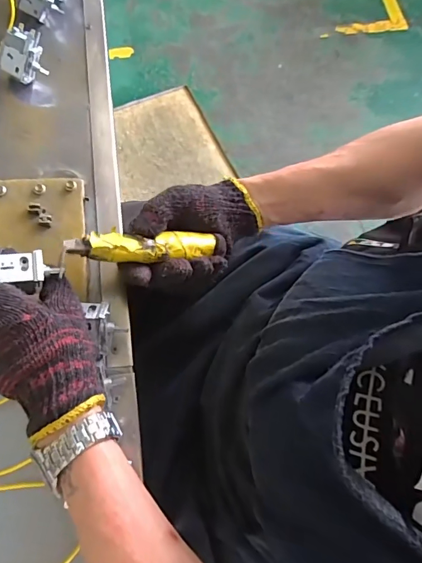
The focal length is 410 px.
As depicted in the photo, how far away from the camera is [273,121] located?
4.473ft

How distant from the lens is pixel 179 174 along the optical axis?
127.0 centimetres

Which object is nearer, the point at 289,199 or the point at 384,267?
the point at 384,267

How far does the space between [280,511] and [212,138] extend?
1.21 meters

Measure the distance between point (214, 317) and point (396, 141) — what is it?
248 mm

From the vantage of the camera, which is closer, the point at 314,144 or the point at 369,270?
the point at 369,270

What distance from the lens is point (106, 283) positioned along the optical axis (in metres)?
0.45

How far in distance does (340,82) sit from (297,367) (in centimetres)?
137.0

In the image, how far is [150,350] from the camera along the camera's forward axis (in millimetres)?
494

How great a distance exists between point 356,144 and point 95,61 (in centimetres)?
31.4

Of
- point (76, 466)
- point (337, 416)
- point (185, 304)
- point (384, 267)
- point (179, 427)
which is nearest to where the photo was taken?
point (337, 416)

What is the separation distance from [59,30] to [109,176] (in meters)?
0.24

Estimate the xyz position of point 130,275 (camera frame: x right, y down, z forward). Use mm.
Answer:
(-73, -7, 346)

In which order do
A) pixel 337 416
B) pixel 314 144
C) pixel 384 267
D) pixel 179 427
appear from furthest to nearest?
pixel 314 144 → pixel 179 427 → pixel 384 267 → pixel 337 416

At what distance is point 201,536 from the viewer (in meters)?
0.40

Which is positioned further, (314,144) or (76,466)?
(314,144)

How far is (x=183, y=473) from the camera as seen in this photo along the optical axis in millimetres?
417

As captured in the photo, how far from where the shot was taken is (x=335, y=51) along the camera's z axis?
1.42 metres

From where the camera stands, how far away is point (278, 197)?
1.338ft

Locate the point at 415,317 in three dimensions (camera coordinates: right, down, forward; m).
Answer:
(0.092, 0.014, 0.217)

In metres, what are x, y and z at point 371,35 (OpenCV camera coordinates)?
(0.519, -0.840, 1.435)

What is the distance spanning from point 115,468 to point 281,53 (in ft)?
4.80

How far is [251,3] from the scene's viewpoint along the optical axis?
1365 millimetres
